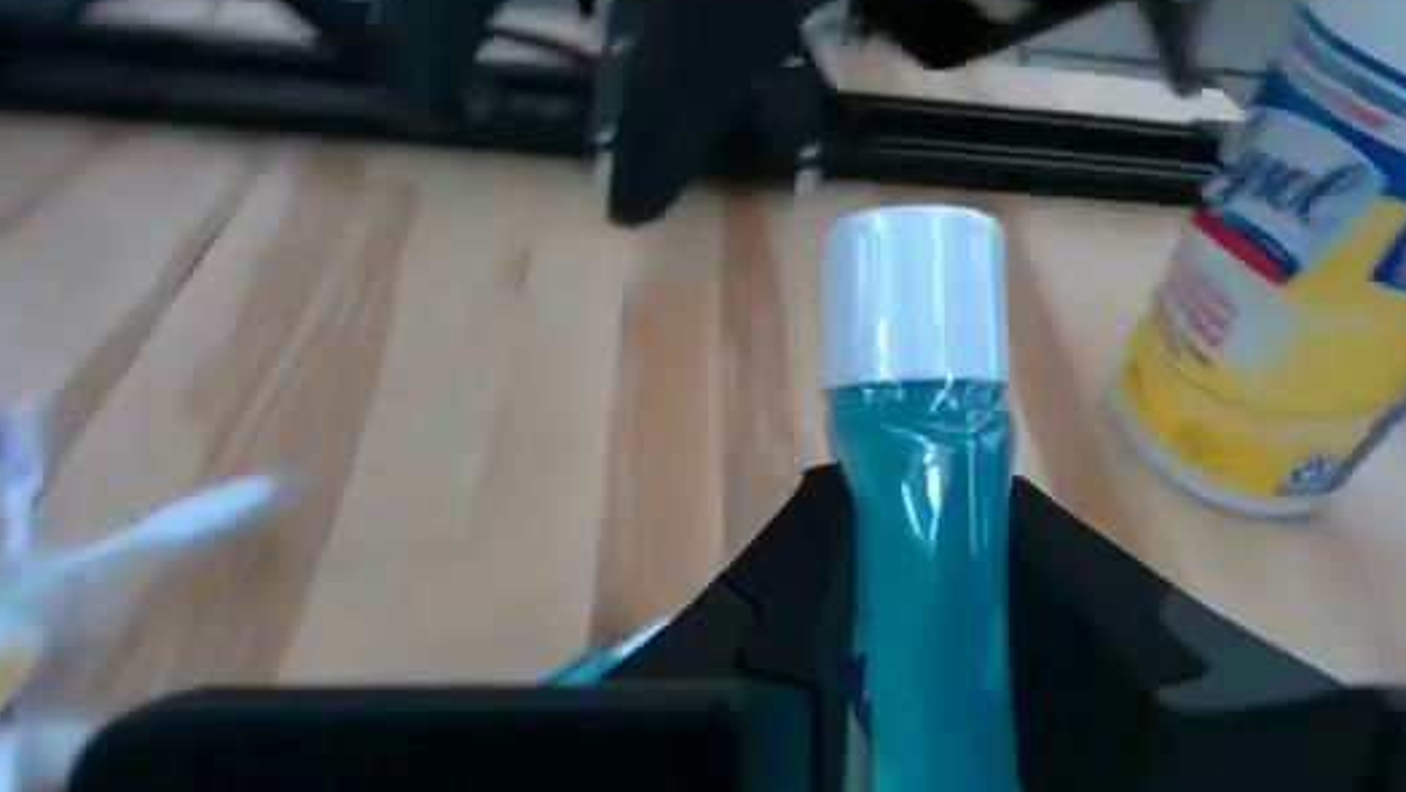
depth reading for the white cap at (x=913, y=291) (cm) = 9.4
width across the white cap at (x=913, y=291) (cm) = 2.1
